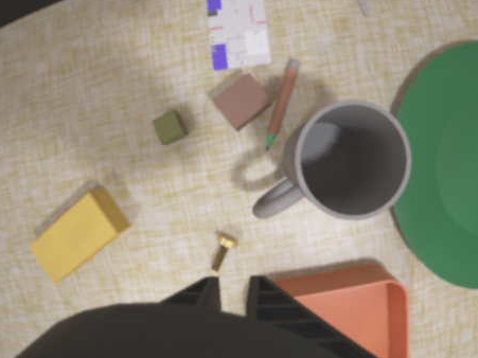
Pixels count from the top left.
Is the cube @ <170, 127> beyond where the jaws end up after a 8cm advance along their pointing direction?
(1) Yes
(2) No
1
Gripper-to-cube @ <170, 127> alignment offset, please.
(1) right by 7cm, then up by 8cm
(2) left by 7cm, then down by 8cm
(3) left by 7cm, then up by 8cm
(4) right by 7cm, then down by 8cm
3
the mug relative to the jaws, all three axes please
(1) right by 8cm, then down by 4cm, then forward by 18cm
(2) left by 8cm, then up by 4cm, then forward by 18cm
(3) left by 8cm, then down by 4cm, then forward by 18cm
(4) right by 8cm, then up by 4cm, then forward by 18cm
4
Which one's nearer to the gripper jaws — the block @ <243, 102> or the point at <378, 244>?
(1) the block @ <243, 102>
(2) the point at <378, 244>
1
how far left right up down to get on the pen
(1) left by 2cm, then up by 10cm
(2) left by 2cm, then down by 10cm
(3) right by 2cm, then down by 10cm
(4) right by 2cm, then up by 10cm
4
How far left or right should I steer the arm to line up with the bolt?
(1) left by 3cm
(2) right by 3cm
1
